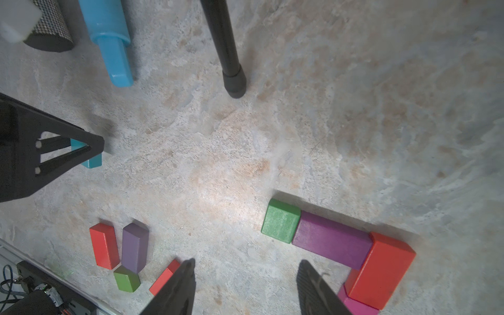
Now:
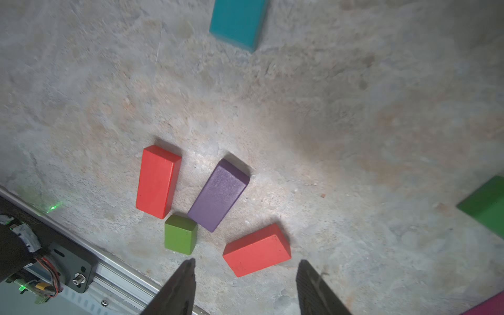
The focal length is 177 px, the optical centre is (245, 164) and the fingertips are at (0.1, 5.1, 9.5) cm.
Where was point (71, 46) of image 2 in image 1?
[53, 181]
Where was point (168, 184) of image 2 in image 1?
[106, 246]
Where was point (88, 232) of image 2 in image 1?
[86, 287]
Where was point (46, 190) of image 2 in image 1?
[61, 262]
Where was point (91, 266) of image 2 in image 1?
[90, 312]
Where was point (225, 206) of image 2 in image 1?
[136, 254]
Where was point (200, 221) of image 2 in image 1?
[128, 267]
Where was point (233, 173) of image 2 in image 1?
[131, 232]
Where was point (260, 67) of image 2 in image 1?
[127, 169]
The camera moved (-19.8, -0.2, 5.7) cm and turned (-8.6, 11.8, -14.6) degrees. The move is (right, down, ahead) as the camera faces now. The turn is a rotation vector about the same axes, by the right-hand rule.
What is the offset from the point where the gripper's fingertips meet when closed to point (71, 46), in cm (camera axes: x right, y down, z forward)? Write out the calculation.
Match in image 1: (53, 181)
Lens distortion: small
With the camera's turn undone = (53, 181) rotated by (8.6, -11.8, 14.6) degrees = (-50, 84)
Shift in x = -50 - 71 = -121 px
Pixels from centre = -50 - 245 = -295 px
Depth = (focal length * move right - pixels from centre * move ahead) / shift = (177 * (-19.8) - (-295) * 5.7) / (-121) = (-3504.6 - (-1681.5)) / (-121) = -1823.1 / (-121) = 15.1 cm
Right of the camera: about -14.8 cm
Down from the camera: about -9.5 cm
Offset = (right, down, depth) - fingertips = (-14.8, -9.5, 15.1) - (0.1, 5.1, 9.5) = (-14.9, -14.6, 5.6) cm
Is that point where the fingertips would close? no
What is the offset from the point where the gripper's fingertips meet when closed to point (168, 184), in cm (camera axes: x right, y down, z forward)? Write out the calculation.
Match in image 1: (106, 246)
Lens distortion: small
With the camera's turn undone = (106, 246) rotated by (8.6, -11.8, 14.6) degrees = (27, 182)
Shift in x = 27 - 168 = -141 px
Pixels from centre = 27 - 245 = -218 px
Depth = (focal length * move right - pixels from centre * move ahead) / shift = (177 * (-19.8) - (-218) * 5.7) / (-141) = (-3504.6 - (-1242.6)) / (-141) = -2262 / (-141) = 16.0 cm
Right of the camera: about -6.9 cm
Down from the camera: about 1.6 cm
Offset = (right, down, depth) - fingertips = (-6.9, 1.6, 16.0) - (0.1, 5.1, 9.5) = (-7.0, -3.5, 6.5) cm
Is that point where the fingertips would close? no
